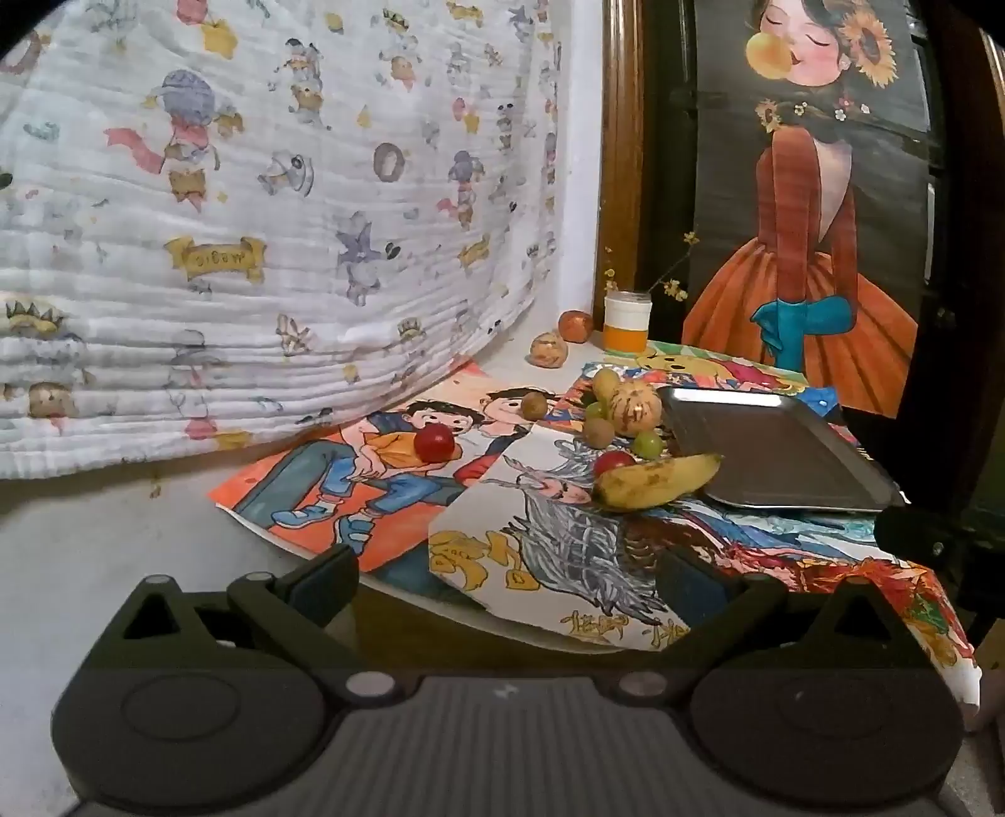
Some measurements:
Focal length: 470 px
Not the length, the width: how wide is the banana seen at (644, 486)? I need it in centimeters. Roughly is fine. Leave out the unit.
3
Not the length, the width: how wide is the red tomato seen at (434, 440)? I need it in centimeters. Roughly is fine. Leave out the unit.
3
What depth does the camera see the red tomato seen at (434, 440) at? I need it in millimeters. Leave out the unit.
354
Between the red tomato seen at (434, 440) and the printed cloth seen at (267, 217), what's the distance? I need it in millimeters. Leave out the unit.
205
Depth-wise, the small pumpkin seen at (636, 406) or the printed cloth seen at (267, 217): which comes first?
printed cloth
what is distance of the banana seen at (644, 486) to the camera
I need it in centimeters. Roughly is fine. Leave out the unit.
29
